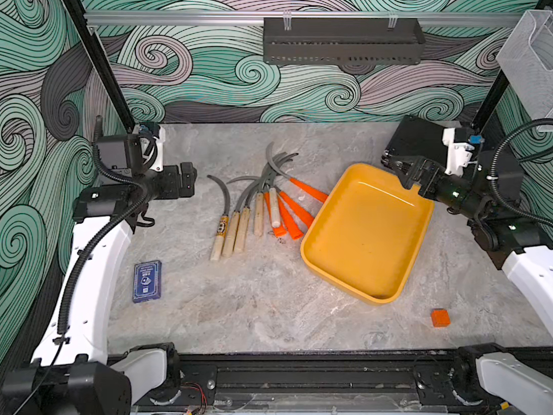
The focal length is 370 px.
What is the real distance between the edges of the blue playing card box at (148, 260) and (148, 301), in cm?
9.5
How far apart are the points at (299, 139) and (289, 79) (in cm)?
19.5
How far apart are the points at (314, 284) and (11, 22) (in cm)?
87.0
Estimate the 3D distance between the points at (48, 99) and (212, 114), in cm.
48.5
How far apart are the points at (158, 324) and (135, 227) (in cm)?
41.2
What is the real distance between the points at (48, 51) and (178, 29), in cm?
32.1
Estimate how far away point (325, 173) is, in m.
1.108
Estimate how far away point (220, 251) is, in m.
0.927
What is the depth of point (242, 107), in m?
1.216
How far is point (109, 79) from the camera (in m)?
1.108
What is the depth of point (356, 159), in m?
1.145
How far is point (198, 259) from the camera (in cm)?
92.9
